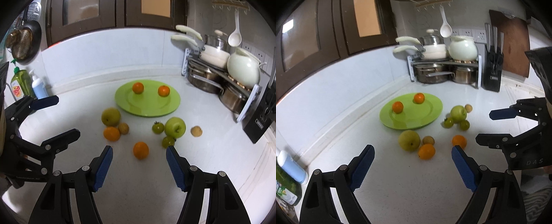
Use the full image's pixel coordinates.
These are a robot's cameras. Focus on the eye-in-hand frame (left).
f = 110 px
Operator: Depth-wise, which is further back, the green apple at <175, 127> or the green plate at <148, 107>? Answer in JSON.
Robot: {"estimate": "green plate"}
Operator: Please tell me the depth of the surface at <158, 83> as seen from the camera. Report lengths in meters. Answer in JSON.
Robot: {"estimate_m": 0.412}
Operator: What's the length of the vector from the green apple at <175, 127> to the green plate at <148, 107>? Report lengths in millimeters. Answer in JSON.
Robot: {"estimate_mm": 125}
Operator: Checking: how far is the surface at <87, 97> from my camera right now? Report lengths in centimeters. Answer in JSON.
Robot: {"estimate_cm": 37.5}
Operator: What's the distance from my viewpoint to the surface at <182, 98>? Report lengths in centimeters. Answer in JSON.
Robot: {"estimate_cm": 36.8}
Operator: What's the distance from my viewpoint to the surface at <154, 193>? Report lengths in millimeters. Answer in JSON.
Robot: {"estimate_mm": 156}
